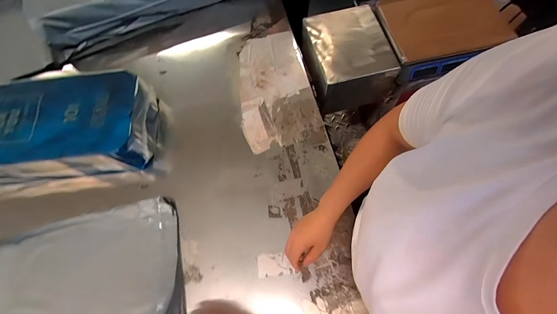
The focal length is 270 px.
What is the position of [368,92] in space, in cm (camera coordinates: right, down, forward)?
(25.9, -18.2, 75.4)

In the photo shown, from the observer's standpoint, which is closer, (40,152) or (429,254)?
(429,254)

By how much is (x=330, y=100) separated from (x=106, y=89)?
0.55 meters

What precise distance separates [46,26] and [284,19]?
0.66m

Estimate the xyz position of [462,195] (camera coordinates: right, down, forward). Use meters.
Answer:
(0.155, 0.033, 0.218)

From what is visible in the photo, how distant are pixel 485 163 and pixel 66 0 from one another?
39.49 inches

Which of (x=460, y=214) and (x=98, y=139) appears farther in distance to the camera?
(x=98, y=139)

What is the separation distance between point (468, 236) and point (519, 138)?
8.4 centimetres

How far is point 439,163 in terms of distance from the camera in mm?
244

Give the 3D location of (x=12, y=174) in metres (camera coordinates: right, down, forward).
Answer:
(-0.596, 0.039, 0.636)

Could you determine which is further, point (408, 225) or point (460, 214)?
point (408, 225)

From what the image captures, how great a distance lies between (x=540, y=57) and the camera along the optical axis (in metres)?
0.18

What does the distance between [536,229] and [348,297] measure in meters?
0.45

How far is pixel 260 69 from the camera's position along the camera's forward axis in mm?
783

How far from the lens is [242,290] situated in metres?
0.57

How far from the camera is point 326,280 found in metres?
0.57

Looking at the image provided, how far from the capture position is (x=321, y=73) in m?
0.72

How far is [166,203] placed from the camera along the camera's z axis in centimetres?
63.3

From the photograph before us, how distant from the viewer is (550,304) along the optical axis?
0.16 meters

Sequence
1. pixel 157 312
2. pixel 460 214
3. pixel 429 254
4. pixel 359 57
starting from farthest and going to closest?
pixel 359 57 > pixel 157 312 > pixel 429 254 > pixel 460 214

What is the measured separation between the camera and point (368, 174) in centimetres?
44.9

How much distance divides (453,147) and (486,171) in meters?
0.04

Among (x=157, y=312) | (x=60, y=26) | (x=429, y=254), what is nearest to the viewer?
(x=429, y=254)
